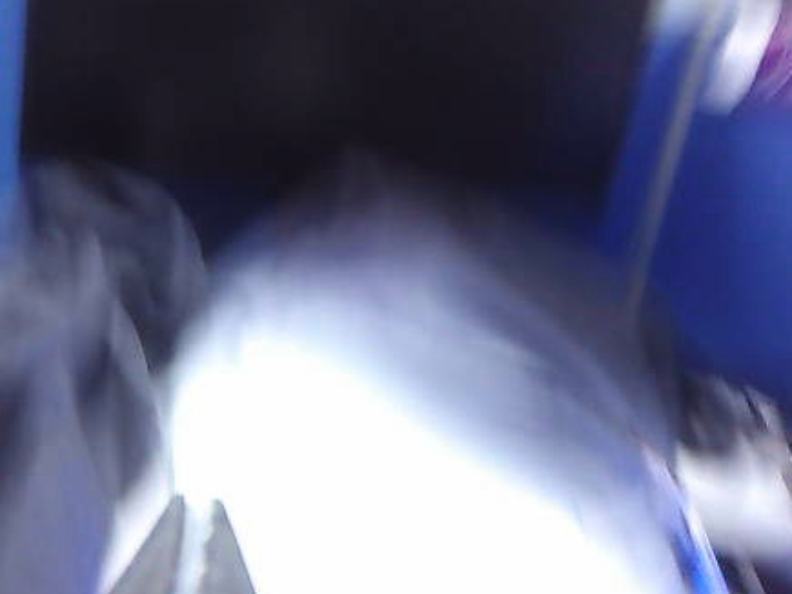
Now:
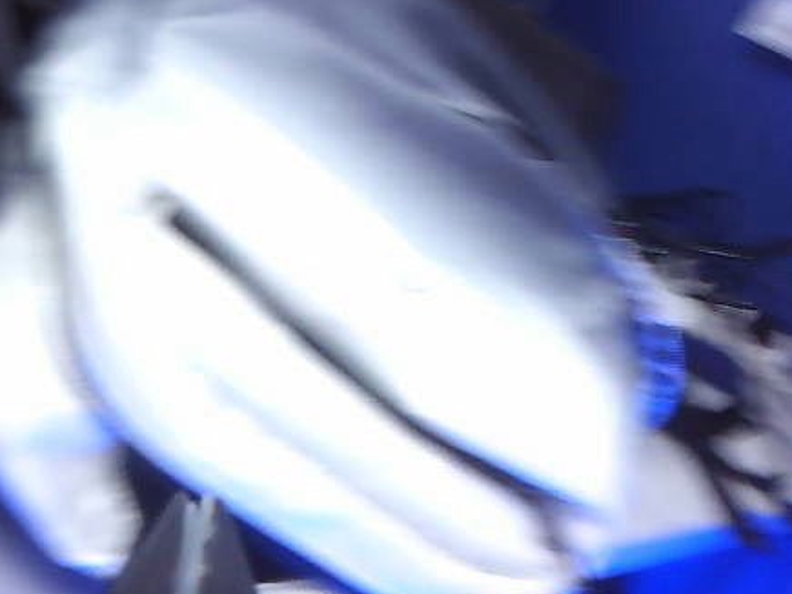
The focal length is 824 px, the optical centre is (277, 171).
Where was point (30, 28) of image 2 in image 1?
[158, 353]
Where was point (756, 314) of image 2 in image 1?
out of view
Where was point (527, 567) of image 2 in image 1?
out of view
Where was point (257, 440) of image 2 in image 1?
out of view
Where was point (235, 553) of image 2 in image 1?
on the gripper
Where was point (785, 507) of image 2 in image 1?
out of view
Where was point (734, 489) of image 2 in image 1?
out of view
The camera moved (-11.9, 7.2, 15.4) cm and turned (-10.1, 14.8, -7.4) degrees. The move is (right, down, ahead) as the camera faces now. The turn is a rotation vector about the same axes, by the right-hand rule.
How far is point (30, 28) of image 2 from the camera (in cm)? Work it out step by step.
Match in image 1: (158, 353)
Lens distortion: small
Corrected for the turn = (158, 353) rotated by (10.1, -14.8, 7.4) degrees = (-83, 181)
Parallax in y = 181 − 28 = 153 px
Pixels from centre = 181 − 171 = 10 px
Depth = (focal length × move down − pixels from centre × move ahead) / parallax = (824 × 7.2 − 10 × 15.4) / 153 = (5932.8 − 154) / 153 = 5778.8 / 153 = 37.8 cm
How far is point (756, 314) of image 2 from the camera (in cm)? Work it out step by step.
Match in image 1: out of view, so can't triangulate
Estimated depth ≈ 78.5 cm
